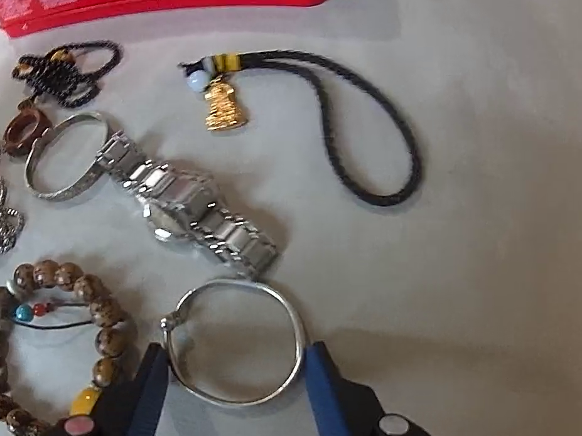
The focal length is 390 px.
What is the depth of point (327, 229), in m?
0.138
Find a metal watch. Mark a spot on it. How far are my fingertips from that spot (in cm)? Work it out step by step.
Where the fingertips would meet: at (240, 367), depth: about 12.9 cm
Metal watch: at (181, 204), depth: about 13.4 cm
Ahead = object depth - fingertip depth = 13.4 - 12.9 = 0.5 cm
Right of the fingertips: about -2.1 cm
Down from the fingertips: about -5.6 cm
Total distance = sqrt(ahead^2 + right^2 + down^2) = sqrt(0.5^2 + (-2.1)^2 + (-5.6)^2) = 6.0 cm
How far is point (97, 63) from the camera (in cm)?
19.3
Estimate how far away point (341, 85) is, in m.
0.161
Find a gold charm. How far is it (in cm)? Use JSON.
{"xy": [223, 110], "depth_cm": 16.0}
